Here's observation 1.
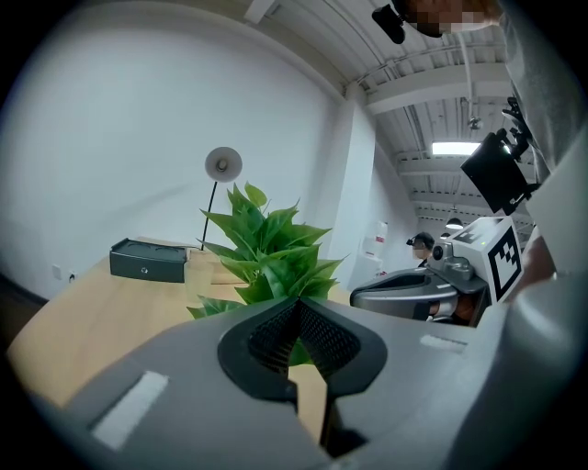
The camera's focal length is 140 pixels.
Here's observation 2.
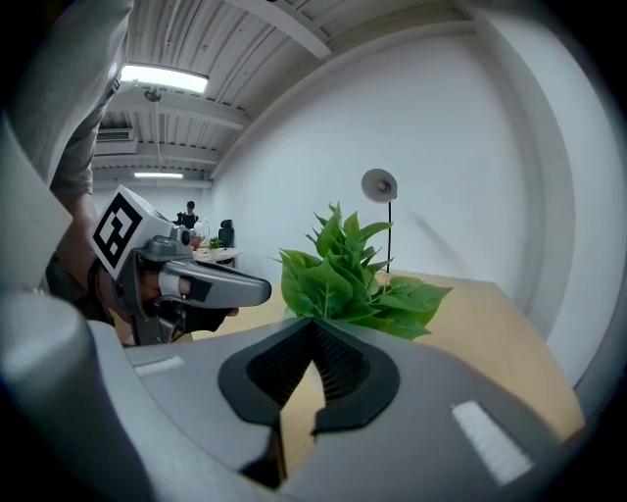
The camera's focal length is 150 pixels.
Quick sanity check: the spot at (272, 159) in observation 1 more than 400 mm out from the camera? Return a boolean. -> True
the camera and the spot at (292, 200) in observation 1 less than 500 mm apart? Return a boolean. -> False
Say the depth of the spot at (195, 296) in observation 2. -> 111 mm
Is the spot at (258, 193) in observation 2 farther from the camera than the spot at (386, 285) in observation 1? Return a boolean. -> True
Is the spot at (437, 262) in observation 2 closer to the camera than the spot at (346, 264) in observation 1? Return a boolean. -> True
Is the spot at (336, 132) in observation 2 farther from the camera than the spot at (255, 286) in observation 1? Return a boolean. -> True
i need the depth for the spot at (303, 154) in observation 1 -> 1100 mm
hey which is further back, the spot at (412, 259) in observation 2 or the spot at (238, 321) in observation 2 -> The spot at (412, 259) in observation 2
